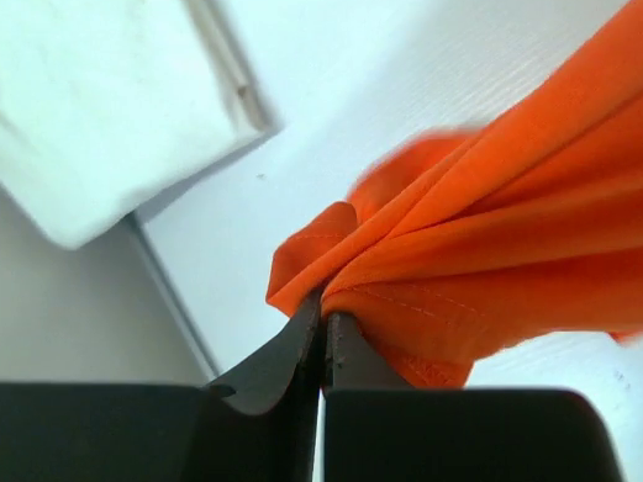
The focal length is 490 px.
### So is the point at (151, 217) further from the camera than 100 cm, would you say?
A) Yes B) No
B

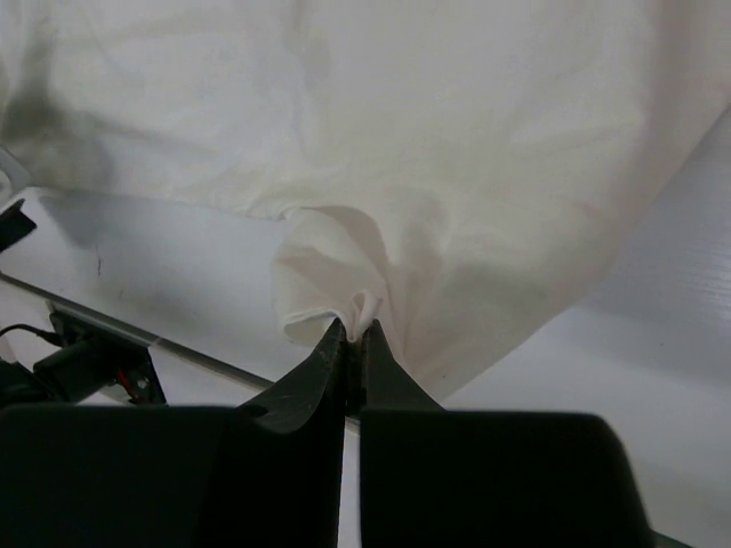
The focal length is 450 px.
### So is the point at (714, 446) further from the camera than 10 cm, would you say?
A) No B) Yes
B

